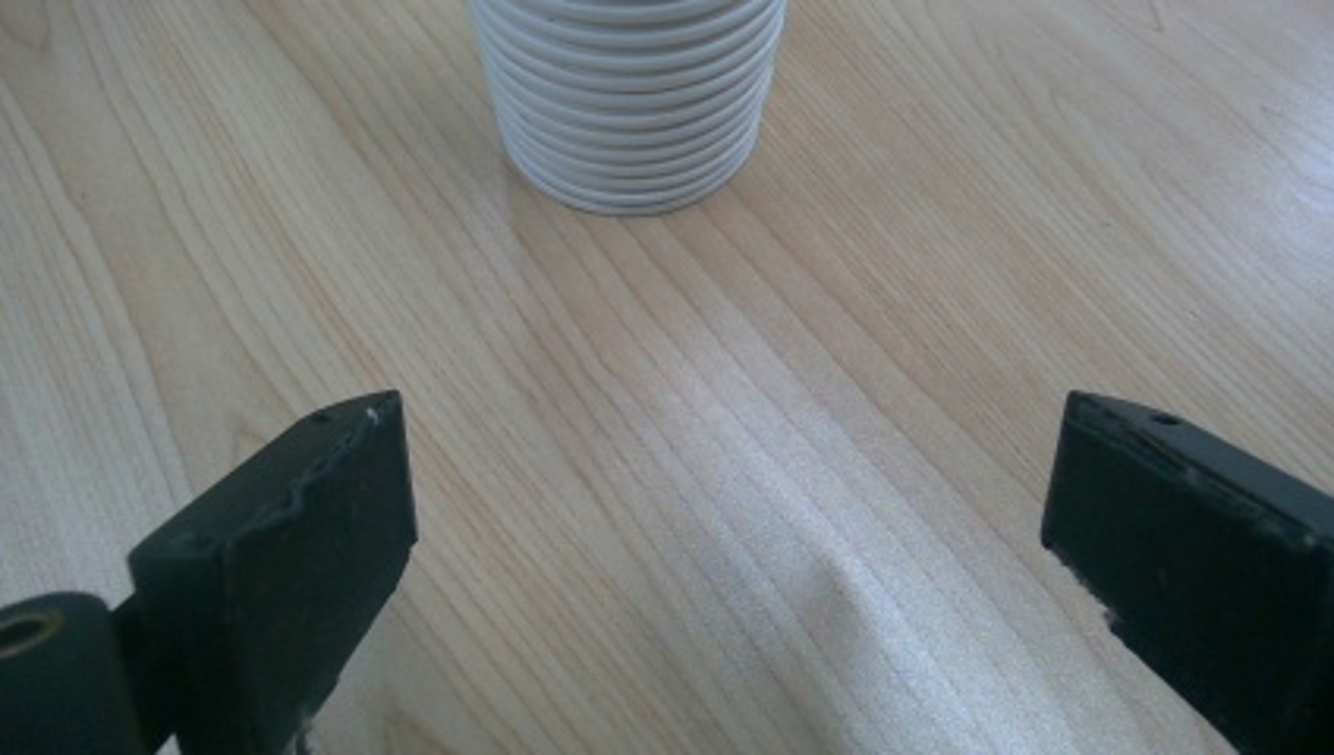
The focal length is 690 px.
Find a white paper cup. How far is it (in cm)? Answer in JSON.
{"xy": [627, 80], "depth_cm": 13.8}
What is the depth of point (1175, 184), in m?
0.188
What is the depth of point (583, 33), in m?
0.127
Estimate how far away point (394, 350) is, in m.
0.160
